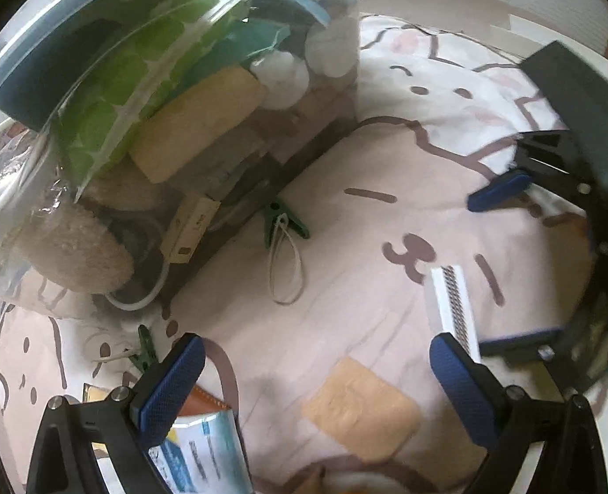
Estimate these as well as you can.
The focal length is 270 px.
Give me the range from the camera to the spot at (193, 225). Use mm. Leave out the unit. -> 176
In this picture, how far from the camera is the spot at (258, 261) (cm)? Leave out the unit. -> 18.9
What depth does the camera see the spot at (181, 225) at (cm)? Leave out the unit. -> 17.2
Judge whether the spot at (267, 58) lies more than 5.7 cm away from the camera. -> yes
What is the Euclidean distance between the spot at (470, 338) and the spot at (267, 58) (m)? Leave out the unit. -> 0.203
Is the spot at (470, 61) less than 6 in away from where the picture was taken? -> no
